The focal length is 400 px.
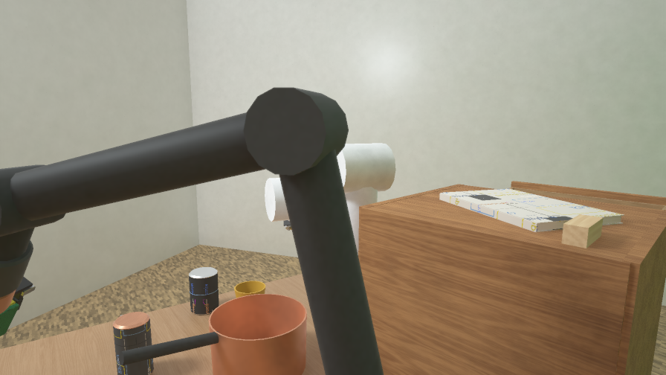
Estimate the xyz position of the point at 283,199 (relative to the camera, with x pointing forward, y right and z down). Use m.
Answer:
(0.953, -0.117, 0.029)

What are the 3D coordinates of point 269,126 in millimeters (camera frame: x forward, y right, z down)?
(330, -52, -50)

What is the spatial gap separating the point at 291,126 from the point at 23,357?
0.944 m

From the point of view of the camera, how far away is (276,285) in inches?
49.64

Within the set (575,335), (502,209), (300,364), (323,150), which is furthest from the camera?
(300,364)

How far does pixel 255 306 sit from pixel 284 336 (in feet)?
0.634

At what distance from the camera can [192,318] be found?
3.437 ft

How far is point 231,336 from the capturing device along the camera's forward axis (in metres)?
0.905

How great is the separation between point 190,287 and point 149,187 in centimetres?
74.9

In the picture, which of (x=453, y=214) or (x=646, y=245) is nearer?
(x=646, y=245)

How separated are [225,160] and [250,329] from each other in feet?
2.235

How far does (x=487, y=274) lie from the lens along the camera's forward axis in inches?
18.37

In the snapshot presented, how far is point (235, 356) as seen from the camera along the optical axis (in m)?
0.746

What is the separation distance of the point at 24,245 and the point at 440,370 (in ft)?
1.770

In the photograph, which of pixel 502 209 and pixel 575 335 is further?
pixel 502 209

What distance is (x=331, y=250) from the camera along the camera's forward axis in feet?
1.147

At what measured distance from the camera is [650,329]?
0.523 metres

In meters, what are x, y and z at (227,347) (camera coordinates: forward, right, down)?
(0.750, -0.198, 0.300)

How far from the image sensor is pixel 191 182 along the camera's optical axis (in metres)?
0.385

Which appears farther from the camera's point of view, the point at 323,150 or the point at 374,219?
the point at 374,219

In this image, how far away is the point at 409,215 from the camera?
1.800 feet

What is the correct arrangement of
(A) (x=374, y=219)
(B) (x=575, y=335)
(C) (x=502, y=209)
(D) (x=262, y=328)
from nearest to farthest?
(B) (x=575, y=335)
(C) (x=502, y=209)
(A) (x=374, y=219)
(D) (x=262, y=328)

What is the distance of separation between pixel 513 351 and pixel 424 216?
190 mm
